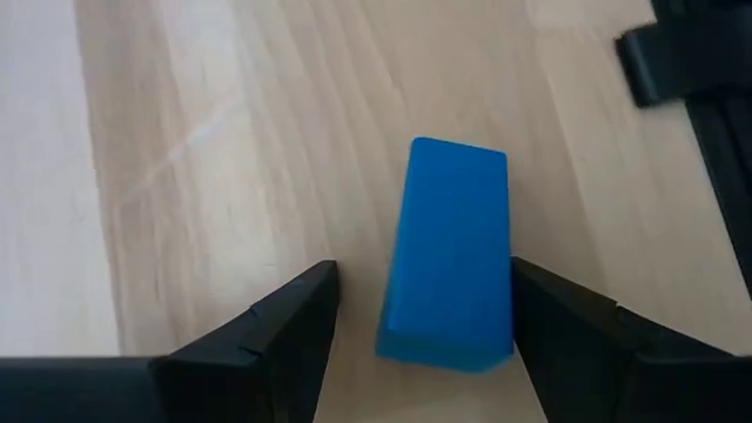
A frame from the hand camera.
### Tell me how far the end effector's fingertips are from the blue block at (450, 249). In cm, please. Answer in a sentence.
The separation between the fingertips and the blue block at (450, 249) measures 2.2 cm.

